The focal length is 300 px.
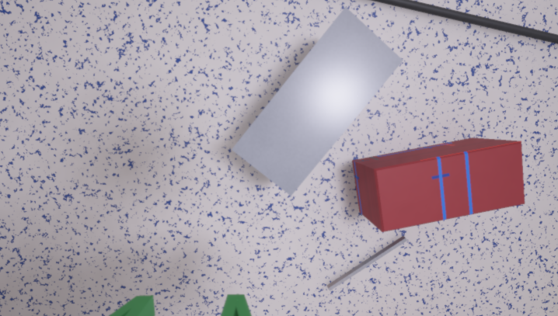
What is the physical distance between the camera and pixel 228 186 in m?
0.164

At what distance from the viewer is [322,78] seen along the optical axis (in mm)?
117

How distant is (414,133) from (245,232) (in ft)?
0.357

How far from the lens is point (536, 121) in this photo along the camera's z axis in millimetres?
172

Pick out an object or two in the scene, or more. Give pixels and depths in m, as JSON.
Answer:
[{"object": "block", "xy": [318, 102], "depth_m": 0.118}, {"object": "box", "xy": [439, 182], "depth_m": 0.137}]

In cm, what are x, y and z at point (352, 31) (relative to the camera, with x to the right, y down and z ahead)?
(2.8, -4.8, 11.6)

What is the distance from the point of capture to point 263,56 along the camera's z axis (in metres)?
0.158

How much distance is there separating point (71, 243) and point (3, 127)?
0.068 metres

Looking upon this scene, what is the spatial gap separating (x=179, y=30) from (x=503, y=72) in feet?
0.574

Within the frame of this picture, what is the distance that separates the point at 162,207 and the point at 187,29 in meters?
0.094

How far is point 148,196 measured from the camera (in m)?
0.162

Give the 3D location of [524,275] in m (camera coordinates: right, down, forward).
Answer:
(0.150, 0.072, 0.183)

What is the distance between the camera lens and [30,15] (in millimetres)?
148

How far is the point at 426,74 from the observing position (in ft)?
0.540

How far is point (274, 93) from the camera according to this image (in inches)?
6.30
